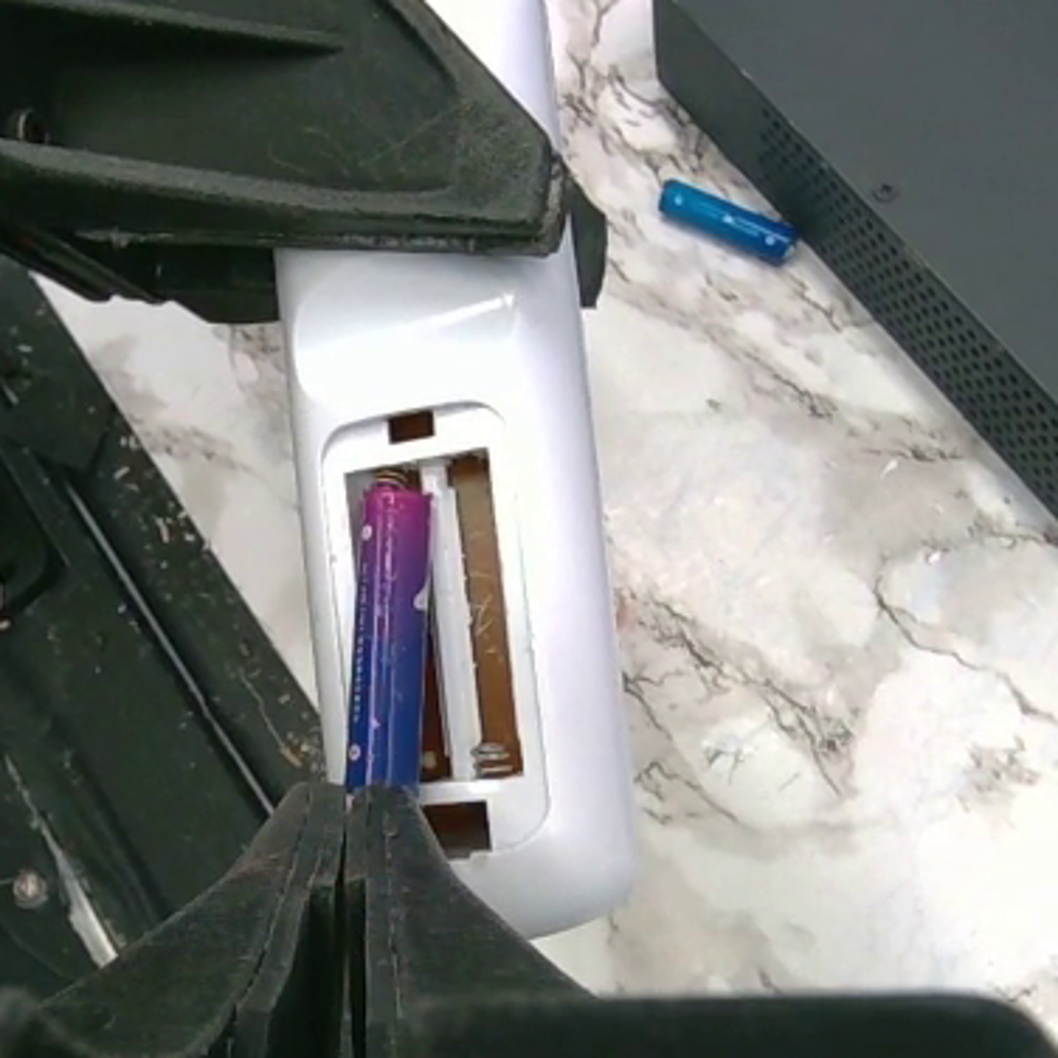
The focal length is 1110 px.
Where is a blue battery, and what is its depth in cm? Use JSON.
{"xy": [685, 204], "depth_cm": 33.1}
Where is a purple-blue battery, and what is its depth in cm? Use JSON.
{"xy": [398, 513], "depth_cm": 15.1}
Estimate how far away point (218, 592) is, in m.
0.361
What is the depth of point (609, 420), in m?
0.333
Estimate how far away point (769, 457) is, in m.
0.317
